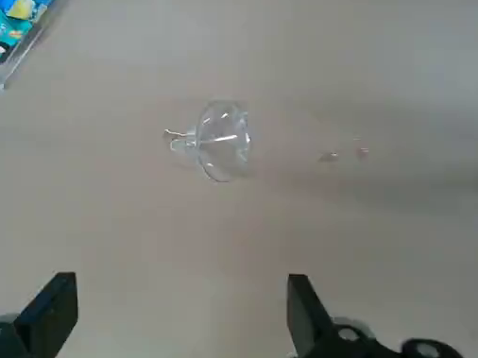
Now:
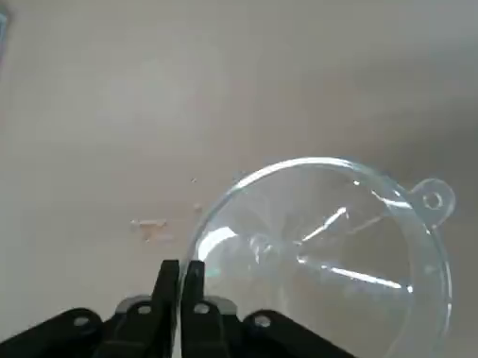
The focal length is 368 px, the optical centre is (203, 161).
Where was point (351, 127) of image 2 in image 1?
[360, 109]
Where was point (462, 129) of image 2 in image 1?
[431, 134]
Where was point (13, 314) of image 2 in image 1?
[30, 179]
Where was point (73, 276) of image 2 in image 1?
[98, 160]
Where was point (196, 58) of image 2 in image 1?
[267, 17]
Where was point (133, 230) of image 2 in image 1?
[165, 136]
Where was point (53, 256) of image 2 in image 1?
[86, 139]
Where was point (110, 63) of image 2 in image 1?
out of view
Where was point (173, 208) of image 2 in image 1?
[205, 128]
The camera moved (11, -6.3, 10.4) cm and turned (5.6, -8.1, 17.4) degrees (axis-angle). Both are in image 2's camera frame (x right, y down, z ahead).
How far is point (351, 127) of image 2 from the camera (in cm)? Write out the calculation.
Match in image 1: (360, 109)
Lens distortion: small
With the camera's turn undone = (360, 109) rotated by (-5.6, 8.1, -17.4) degrees = (403, 88)
Disparity in x = 403 - 351 = 52 px
Pixels from centre = 403 - 203 = 200 px
Depth = (focal length * move right - pixels from centre * move ahead) / disparity = (368 * 11 - 200 * 10.4) / 52 = (4048 - 2080) / 52 = 1968 / 52 = 37.8 cm
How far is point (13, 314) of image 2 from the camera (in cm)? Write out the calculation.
Match in image 1: (30, 179)
Lens distortion: small
With the camera's turn undone = (30, 179) rotated by (-5.6, 8.1, -17.4) degrees = (105, 255)
Disparity in x = 105 - 13 = 92 px
Pixels from centre = 105 - 203 = -98 px
Depth = (focal length * move right - pixels from centre * move ahead) / disparity = (368 * 11 - (-98) * 10.4) / 92 = (4048 - (-1019.2)) / 92 = 5067.2 / 92 = 55.1 cm
